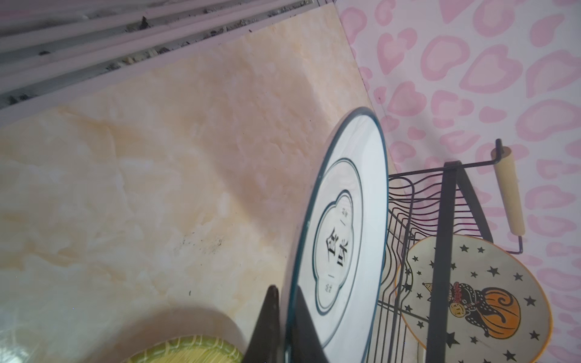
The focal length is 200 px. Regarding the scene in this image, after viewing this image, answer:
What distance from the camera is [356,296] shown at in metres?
0.20

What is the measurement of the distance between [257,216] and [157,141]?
5.19 inches

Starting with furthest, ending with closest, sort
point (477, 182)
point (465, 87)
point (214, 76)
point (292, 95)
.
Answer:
1. point (477, 182)
2. point (465, 87)
3. point (292, 95)
4. point (214, 76)

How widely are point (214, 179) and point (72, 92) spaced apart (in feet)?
0.42

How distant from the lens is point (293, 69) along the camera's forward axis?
0.31 m

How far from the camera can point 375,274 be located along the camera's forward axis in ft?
0.71

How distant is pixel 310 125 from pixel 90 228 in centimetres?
28.2

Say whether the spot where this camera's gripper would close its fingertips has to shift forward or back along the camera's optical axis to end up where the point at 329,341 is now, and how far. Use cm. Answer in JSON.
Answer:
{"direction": "forward", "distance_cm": 7.0}

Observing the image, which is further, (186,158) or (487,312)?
(487,312)

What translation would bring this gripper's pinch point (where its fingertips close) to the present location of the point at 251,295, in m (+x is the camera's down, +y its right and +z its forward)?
(0.076, -0.036, 0.149)

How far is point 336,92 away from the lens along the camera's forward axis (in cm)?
37.8

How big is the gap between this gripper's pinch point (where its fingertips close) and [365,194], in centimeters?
13.9

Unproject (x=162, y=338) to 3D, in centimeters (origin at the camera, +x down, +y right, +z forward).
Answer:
(13.5, -11.0, 18.5)

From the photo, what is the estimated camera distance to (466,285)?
38.4 cm

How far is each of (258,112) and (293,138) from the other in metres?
0.06

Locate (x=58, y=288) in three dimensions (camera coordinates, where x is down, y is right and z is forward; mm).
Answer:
(73, -163, 147)

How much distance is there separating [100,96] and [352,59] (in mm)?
427

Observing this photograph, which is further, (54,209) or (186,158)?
(186,158)

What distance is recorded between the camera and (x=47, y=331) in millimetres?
143

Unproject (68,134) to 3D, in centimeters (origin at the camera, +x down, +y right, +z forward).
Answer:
(-3.4, -16.5, 15.7)

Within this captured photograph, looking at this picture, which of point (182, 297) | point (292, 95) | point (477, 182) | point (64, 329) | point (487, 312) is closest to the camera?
point (64, 329)

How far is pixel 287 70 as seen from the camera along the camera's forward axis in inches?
11.97

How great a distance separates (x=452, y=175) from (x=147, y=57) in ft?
1.23

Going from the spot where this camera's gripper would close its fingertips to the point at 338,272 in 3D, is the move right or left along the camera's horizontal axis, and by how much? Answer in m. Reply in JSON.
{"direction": "right", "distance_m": 0.048}

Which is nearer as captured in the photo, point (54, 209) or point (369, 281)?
point (54, 209)

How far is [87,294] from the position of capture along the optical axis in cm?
15.7

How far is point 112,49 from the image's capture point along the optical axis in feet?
0.64
